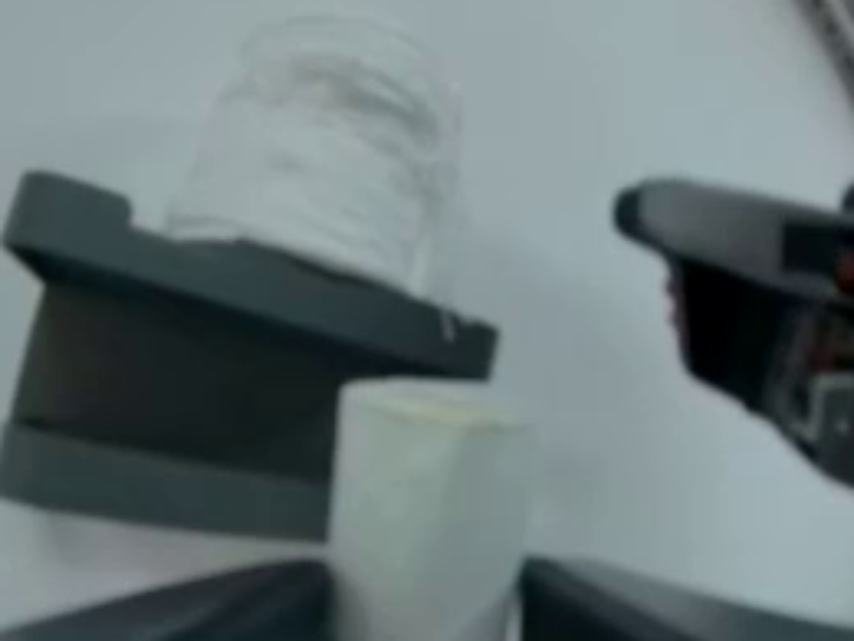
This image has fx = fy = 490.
Can the hand, opened 40 mm, get around the roll? (Y/N)
Answer:
N
